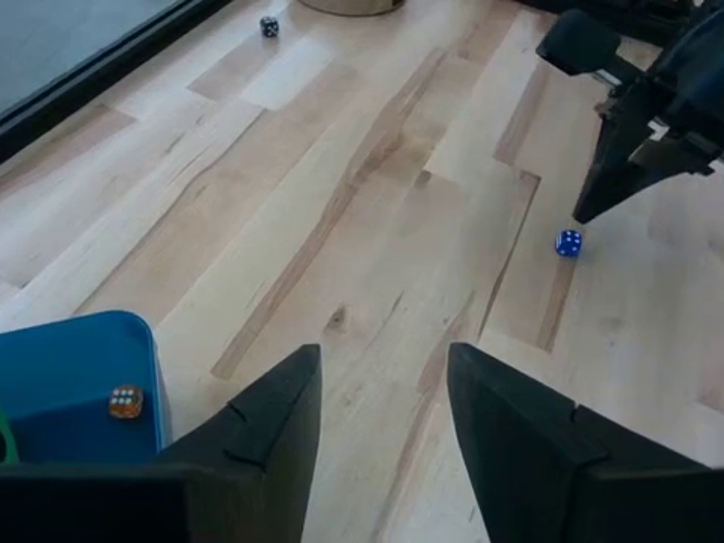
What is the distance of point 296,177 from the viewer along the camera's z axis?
1.222 feet

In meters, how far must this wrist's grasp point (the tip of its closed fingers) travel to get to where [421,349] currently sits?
0.194

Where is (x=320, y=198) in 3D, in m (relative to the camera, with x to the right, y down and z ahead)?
(-0.031, -0.054, 0.361)

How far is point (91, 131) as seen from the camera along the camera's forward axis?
1.236 ft

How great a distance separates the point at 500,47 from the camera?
509 millimetres

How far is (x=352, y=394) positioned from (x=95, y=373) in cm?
13.6

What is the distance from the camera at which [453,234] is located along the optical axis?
0.355 metres

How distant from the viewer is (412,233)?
13.86 inches

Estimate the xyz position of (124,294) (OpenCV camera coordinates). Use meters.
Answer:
(-0.148, 0.015, 0.297)

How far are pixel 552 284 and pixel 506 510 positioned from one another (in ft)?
0.927

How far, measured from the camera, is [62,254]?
31.0 cm

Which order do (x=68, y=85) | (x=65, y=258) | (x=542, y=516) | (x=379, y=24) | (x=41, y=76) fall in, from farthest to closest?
(x=379, y=24) > (x=41, y=76) > (x=68, y=85) > (x=65, y=258) > (x=542, y=516)

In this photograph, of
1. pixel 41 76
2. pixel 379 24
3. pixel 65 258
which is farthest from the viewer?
pixel 379 24

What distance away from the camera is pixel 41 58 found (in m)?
0.465

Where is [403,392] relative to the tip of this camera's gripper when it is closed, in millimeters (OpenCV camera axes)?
(18, 50, 172)

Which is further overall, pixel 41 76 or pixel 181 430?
pixel 41 76

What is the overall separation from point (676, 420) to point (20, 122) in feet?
1.599

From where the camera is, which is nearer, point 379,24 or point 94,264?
point 94,264

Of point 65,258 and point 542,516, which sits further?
point 65,258

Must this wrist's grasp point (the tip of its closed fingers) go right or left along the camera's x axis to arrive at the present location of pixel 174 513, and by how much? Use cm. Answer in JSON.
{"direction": "left", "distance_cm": 2.0}

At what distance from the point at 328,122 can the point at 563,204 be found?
201 millimetres

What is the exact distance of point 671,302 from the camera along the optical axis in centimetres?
34.0

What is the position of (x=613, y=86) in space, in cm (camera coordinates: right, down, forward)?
(16.0, -11.8, 31.6)

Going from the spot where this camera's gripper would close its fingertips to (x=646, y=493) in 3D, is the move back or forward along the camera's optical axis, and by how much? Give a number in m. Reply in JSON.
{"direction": "back", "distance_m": 0.061}

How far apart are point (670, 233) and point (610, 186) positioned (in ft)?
0.294

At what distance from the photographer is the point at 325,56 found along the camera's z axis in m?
0.469

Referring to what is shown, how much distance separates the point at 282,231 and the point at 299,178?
0.175 feet
